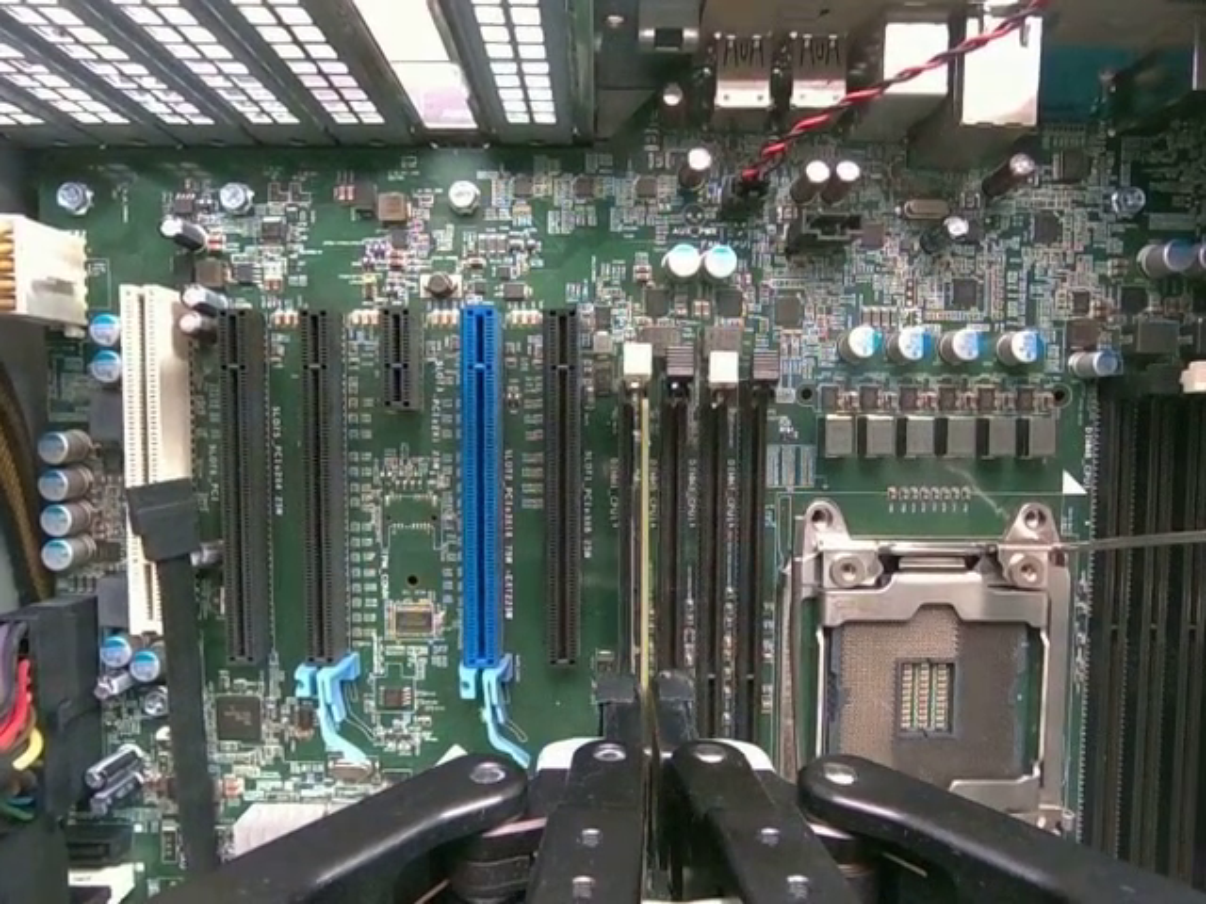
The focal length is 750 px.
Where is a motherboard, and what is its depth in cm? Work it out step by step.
Pixel: (530, 424)
Edges: (87, 522), (1092, 480)
Span in the image = √((1092 - 87)² + (522 - 480)²) = 1006 px
Physical span ≈ 26.4 cm
Depth = focal length × physical span / span in the image = 750 × 26.4 / 1006 = 19.7 cm
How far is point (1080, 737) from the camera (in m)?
0.196
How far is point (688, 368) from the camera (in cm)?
17.3
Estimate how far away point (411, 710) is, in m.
0.197
